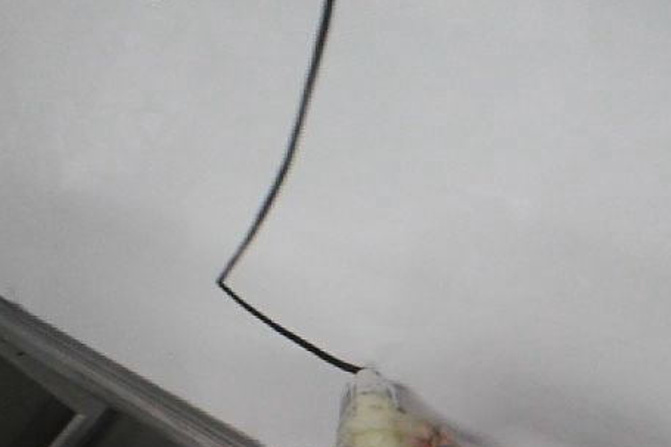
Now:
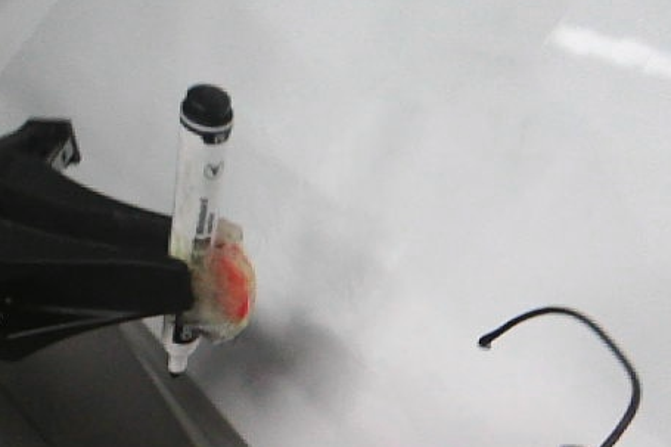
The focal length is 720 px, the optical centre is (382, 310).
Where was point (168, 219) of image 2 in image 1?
out of view
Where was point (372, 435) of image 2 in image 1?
[76, 190]
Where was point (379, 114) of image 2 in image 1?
out of view
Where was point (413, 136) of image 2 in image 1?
out of view
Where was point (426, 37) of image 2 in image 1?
out of view
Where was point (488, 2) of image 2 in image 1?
out of view
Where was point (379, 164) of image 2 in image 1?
out of view
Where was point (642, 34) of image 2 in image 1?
out of view
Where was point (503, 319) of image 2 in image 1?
out of view
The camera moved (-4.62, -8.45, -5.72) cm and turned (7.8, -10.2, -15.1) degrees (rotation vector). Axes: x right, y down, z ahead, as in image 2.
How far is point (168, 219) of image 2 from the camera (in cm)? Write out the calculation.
Same point in image 1: out of view, so can't triangulate
Estimated depth ≈ 25.4 cm
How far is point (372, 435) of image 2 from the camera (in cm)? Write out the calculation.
Same point in image 1: (76, 190)
Lens distortion: small
With the camera's turn undone = (76, 190) rotated by (-7.8, 10.2, 15.1) degrees = (247, 238)
Shift in y = 238 - 435 = -197 px
Pixels from centre = 238 - 310 = -72 px
Depth = (focal length × move down - pixels from centre × move ahead) / shift = (720 × (-8.45) - (-72) × (-5.72)) / (-197) = (-6084 - 411.84) / (-197) = -6495.84 / (-197) = 33.0 cm
